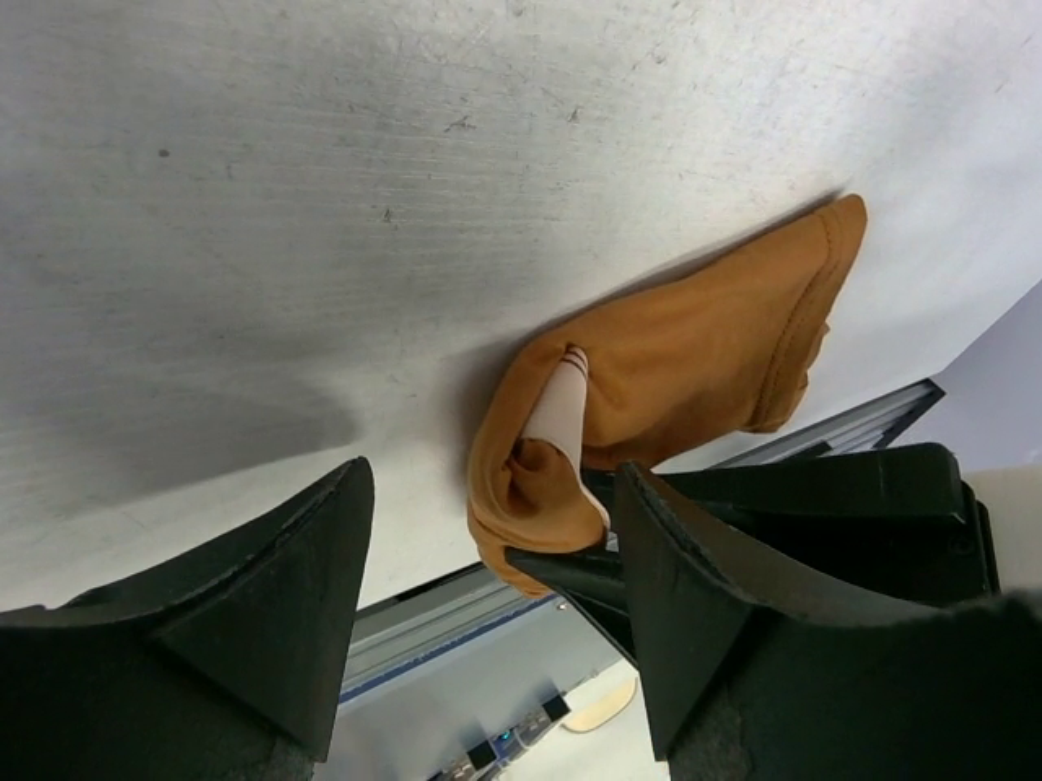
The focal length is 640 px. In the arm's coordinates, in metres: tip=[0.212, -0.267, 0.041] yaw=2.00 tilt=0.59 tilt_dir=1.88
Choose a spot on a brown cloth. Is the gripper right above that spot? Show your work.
Brown cloth: pixel (704, 357)
Going straight down, the gripper lands at: (440, 392)
Error right in the picture ≈ 0.087 m
Error up in the picture ≈ -0.032 m (measured parallel to the ground, though from here the point appears above the landing spot)
Picture right, in the arm's axes = (cos(yaw), sin(yaw)) = (cos(2.00), sin(2.00)) = (-0.416, 0.909)
Picture up, in the arm's axes = (-sin(yaw), cos(yaw)) = (-0.909, -0.416)
Move = error right × picture right + error up × picture up = 0.087 × (-0.416, 0.909) + (-0.032) × (-0.909, -0.416) = (-0.007, 0.092) m
Goal = tip + move = (0.212, -0.267) + (-0.007, 0.092) = (0.205, -0.175) m
Length of the move = √((-0.007)² + 0.092²) = 0.092 m
Lined up (within 0.02 m)? 0.092 ≥ 0.02, so no
